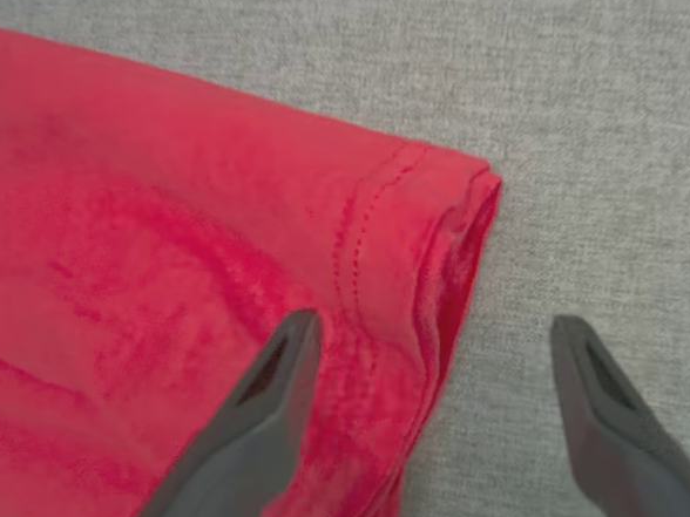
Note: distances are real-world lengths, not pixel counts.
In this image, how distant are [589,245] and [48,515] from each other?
0.16m

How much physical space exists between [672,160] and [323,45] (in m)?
0.09

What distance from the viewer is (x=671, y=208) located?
0.390 feet

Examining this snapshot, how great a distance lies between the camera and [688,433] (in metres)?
0.12

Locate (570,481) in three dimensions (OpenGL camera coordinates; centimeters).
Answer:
(5.1, -5.0, -12.4)

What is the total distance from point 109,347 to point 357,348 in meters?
0.07

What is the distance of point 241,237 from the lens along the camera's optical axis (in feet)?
0.45

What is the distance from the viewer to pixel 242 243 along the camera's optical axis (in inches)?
5.55

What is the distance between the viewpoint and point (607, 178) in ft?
0.40

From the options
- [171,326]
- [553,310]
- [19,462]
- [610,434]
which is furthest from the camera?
[19,462]

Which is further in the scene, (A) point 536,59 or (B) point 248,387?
(A) point 536,59

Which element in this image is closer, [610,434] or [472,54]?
[610,434]

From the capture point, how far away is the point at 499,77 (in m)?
0.13

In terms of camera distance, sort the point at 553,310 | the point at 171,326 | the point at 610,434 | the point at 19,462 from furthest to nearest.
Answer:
1. the point at 19,462
2. the point at 171,326
3. the point at 553,310
4. the point at 610,434

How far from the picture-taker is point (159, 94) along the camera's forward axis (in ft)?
0.46

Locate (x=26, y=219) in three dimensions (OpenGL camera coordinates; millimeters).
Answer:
(-85, 10, -163)

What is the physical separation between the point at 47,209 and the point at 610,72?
0.14 m

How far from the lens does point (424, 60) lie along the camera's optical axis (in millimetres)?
136

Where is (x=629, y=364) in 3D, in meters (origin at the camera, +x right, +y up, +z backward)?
(0.063, -0.023, -0.120)

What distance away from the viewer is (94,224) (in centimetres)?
15.6

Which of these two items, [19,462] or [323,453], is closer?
[323,453]

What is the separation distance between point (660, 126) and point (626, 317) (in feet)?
0.14

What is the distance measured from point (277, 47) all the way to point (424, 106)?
4.1cm
